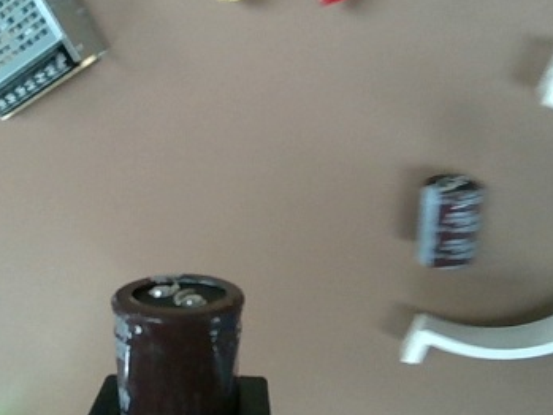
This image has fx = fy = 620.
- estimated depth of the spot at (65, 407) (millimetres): 508
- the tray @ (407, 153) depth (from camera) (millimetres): tray not found
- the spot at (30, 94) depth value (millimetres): 381
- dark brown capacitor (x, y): (178, 344)
